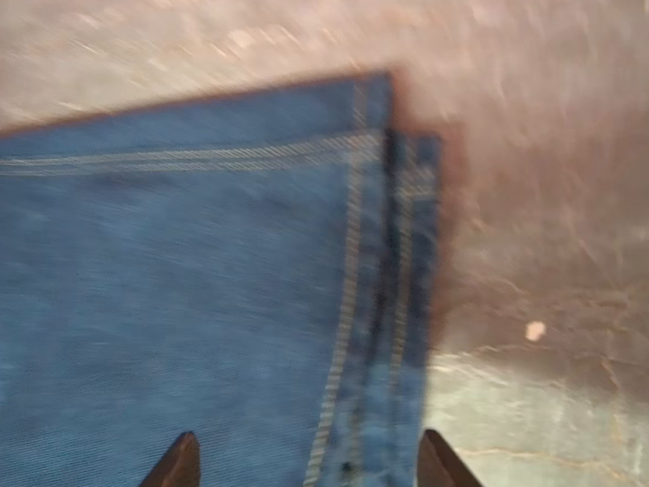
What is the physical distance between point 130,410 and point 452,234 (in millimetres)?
160

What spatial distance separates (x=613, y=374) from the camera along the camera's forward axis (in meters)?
0.14

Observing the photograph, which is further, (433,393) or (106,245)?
(106,245)

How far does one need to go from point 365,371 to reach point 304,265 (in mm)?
48

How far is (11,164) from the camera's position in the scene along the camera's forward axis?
0.722 ft

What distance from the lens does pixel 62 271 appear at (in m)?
0.19

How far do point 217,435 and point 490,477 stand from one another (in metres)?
0.11

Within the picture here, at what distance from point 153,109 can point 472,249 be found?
7.24 inches

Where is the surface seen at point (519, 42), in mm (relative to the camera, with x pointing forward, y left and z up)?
(167, -83, 81)

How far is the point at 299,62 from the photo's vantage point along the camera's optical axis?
0.19m

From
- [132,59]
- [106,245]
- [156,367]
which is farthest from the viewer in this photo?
[132,59]

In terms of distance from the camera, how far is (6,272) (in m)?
0.20

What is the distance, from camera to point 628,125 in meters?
0.15

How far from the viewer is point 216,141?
19.0cm

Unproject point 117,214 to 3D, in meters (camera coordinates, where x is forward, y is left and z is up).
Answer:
(0.192, 0.110, 0.014)

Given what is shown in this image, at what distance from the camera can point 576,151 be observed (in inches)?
6.13

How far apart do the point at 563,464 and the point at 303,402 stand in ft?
0.32

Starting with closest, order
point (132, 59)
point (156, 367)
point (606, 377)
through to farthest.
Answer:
1. point (606, 377)
2. point (156, 367)
3. point (132, 59)

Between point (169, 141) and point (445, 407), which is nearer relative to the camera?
point (445, 407)

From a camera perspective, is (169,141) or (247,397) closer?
(247,397)

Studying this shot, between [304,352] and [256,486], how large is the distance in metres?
0.05

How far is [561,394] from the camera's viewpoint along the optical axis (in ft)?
0.48

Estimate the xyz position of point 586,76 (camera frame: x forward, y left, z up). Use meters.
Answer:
(0.158, -0.105, 0.063)
